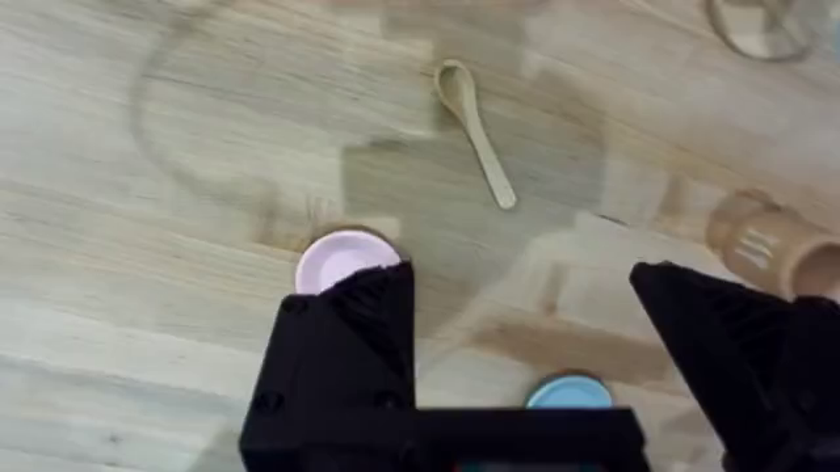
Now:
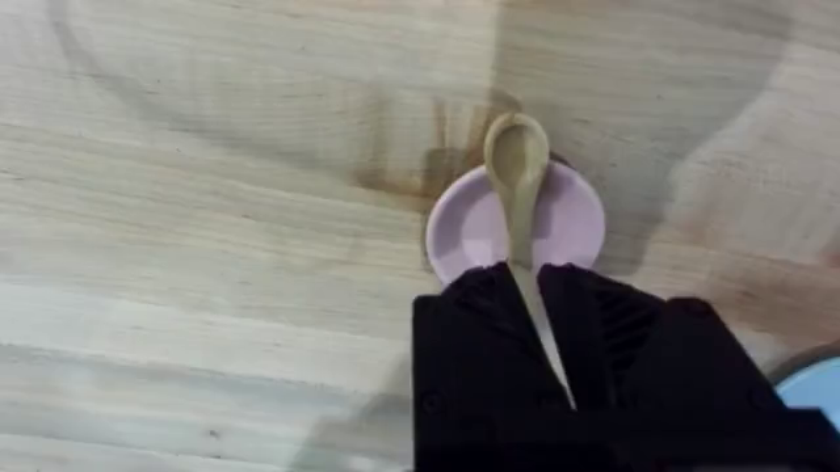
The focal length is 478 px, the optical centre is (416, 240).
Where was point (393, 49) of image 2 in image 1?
[283, 164]
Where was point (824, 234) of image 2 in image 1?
[537, 292]
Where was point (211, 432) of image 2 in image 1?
[112, 437]
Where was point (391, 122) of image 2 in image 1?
[279, 204]
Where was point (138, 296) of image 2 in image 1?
[82, 311]
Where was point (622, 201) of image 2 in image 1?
[418, 263]
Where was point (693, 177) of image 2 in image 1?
[457, 252]
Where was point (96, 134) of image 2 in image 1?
[86, 194]
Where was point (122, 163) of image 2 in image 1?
[99, 214]
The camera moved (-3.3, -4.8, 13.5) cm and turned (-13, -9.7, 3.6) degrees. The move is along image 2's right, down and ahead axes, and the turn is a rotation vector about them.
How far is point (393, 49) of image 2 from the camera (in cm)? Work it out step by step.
In image 1: (283, 164)
Lens distortion: small
Corrected for the turn = (283, 164) rotated by (13, 9.7, -3.6) degrees = (354, 58)
Parallax in x = 354 - 393 = -39 px
Pixels from centre = 354 - 416 = -62 px
Depth = (focal length × move right - pixels from centre × move ahead) / parallax = (478 × (-3.3) - (-62) × 13.5) / (-39) = (-1577.4 - (-837)) / (-39) = -740.4 / (-39) = 19.0 cm
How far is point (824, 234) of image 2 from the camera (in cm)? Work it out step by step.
In image 1: (537, 292)
Lens distortion: small
Corrected for the turn = (537, 292) rotated by (13, 9.7, -3.6) degrees = (628, 172)
Parallax in x = 628 - 824 = -196 px
Pixels from centre = 628 - 416 = 212 px
Depth = (focal length × move right - pixels from centre × move ahead) / parallax = (478 × (-3.3) - 212 × 13.5) / (-196) = (-1577.4 - 2862) / (-196) = -4439.4 / (-196) = 22.6 cm
